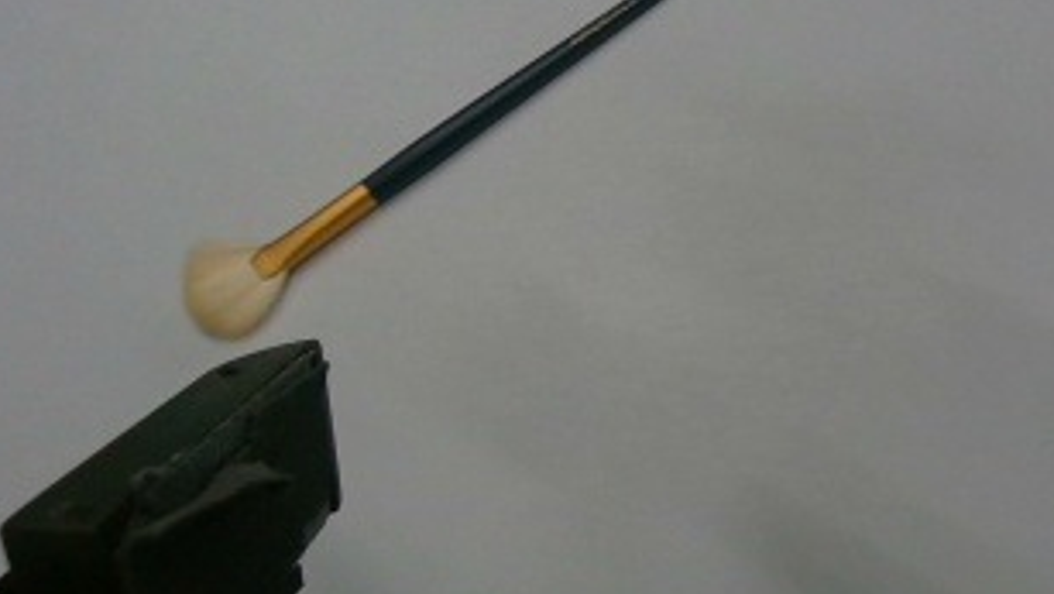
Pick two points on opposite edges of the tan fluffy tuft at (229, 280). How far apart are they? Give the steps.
Physical size ~ 2.5 cm
Edges: (199, 327), (251, 249)
Apparent size = sqrt((251 - 199)**2 + (327 - 249)**2) = 94 px
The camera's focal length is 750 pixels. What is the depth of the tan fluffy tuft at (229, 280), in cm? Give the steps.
Depth = focal length * physical size / apparent size = 750 * 2.5 / 94 = 19.9 cm
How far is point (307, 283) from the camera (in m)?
0.200
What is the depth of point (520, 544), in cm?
16.1
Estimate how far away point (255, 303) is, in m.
0.199
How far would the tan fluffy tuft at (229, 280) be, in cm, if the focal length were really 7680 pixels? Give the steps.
Depth = focal length * physical size / apparent size = 7680 * 2.5 / 94 = 204.3 cm
